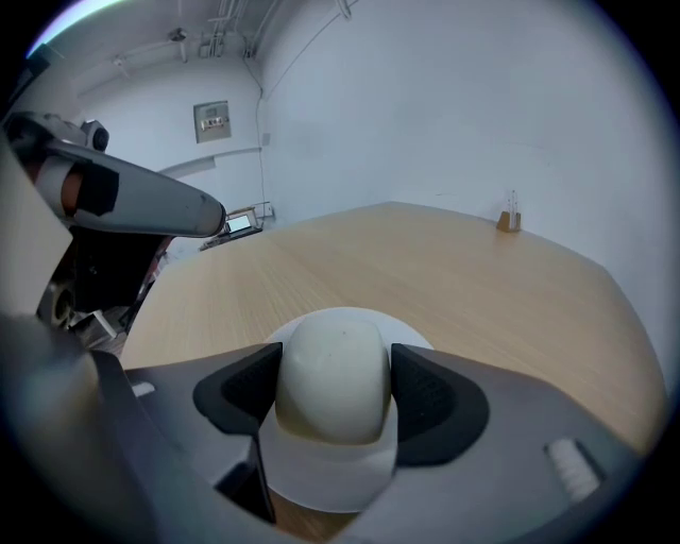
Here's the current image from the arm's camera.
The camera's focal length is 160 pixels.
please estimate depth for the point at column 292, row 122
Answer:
108.0 cm
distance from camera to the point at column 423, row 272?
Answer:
23.1 cm
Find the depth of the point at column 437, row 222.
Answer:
42.5 cm
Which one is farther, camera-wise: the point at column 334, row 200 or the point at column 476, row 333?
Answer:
the point at column 334, row 200
